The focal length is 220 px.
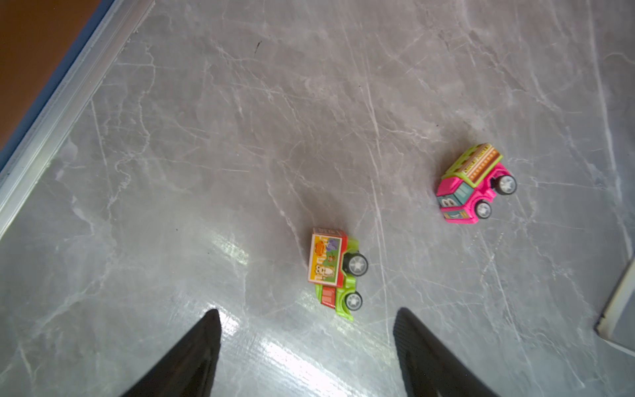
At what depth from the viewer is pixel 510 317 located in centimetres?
17.8

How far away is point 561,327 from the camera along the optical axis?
181 mm

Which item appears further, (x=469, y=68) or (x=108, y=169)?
(x=469, y=68)

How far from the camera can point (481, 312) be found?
0.577 feet

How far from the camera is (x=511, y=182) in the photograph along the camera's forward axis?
5.80 inches

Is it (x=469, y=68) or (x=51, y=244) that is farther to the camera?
(x=469, y=68)

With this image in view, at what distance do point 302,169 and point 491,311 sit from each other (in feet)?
0.602

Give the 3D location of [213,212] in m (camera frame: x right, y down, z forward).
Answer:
(-0.070, 0.012, 0.161)

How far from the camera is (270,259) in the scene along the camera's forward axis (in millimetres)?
164

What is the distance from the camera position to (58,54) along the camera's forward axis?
0.147 metres

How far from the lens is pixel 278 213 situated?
16.5cm

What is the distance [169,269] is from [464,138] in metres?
0.242

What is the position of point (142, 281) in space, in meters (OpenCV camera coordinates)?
(-0.118, 0.058, 0.157)

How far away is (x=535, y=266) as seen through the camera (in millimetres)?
180

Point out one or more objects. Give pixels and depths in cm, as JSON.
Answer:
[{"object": "green car", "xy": [335, 271], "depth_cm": 14.0}, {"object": "pink car", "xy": [470, 185], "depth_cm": 15.0}]

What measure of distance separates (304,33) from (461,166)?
146 mm

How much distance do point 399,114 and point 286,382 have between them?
20.7 cm
